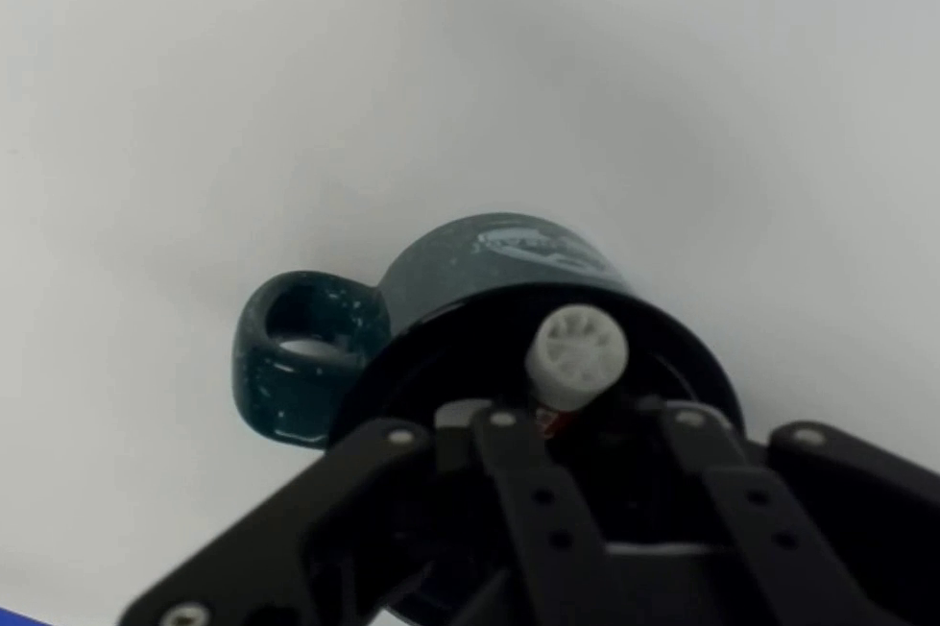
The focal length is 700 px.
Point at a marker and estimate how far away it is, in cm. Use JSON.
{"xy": [577, 352], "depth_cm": 14.5}
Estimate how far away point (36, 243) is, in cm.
23.8
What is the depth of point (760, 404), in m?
0.266
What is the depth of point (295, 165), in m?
0.230
